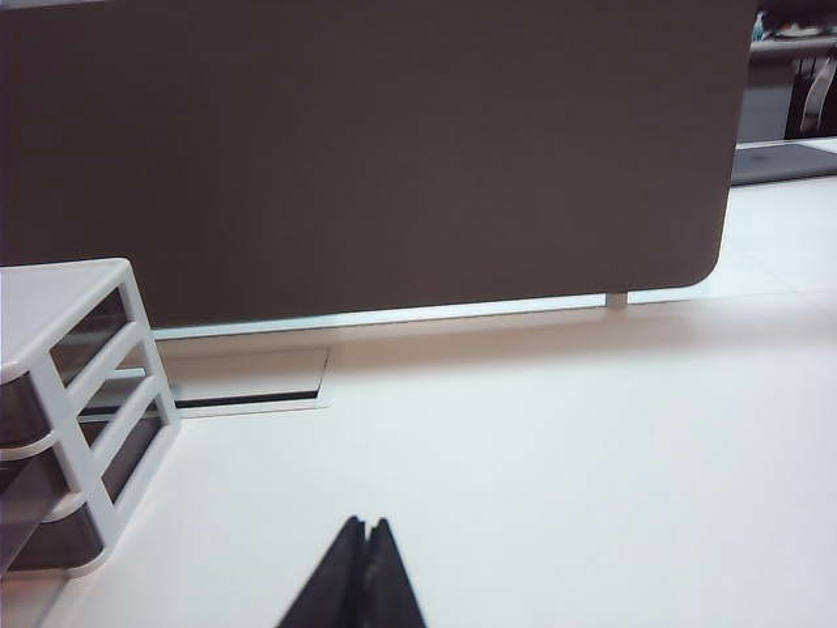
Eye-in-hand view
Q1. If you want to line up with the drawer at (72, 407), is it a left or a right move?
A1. left

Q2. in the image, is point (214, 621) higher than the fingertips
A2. no

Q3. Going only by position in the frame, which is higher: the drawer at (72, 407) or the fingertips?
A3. the drawer at (72, 407)

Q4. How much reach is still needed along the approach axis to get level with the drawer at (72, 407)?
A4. approx. 22.1 centimeters

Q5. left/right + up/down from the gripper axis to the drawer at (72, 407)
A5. left: 21.7 centimeters and down: 16.5 centimeters

